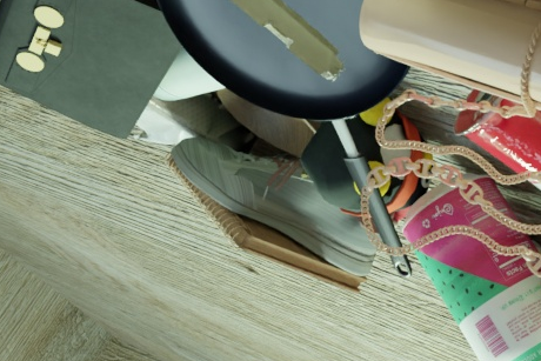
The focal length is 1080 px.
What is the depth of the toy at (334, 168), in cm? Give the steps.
Opposite edges: (299, 156), (415, 156)
Physical size ≈ 9.8 cm
Size in the image = 415 - 299 = 116 px
Distance from the camera = focal length × physical size / size in the image = 1080 × 9.8 / 116 = 91.2 cm
